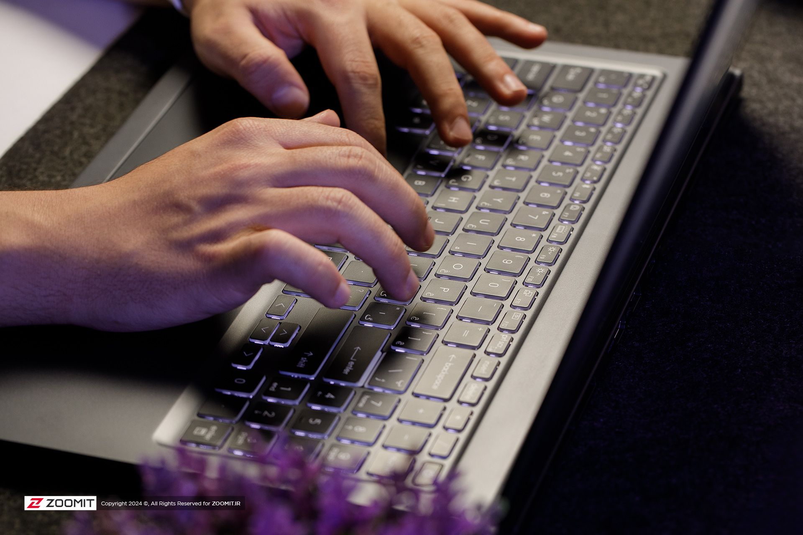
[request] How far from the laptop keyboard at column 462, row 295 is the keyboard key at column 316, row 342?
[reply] approx. 8.0 centimeters
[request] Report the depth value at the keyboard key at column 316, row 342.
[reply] approx. 59.7 centimeters
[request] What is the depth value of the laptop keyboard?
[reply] approx. 61.7 centimeters
